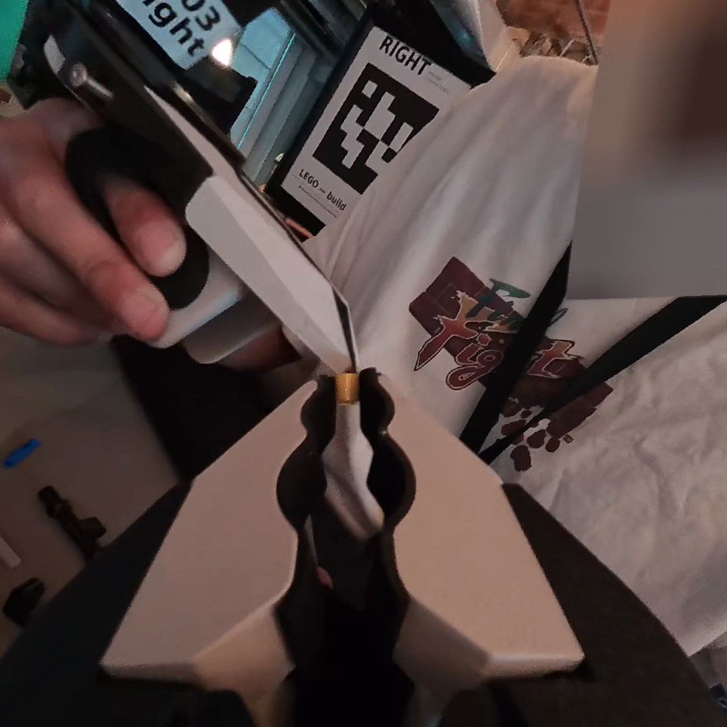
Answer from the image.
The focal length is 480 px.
Input: What is the Euclidean distance between point (134,374) and point (668,693) in centimetres?
Output: I get 36.5 cm.
Input: If you stretched a string from point (495,124) straight to point (673,663), how long would it be in centimetres?
Output: About 40.3 cm, straight-line.
Input: How far off is point (668,693) from whoever took this picture in centimetres?
Output: Around 5.6 cm.
Input: Please tell me whether point (275,484) or point (495,124) is farther from the camera.
Output: Point (495,124) is deeper.
Input: Find the distance between point (346,200) and the camera. (Unit: centimetres)
Output: Close to 80.6 cm.
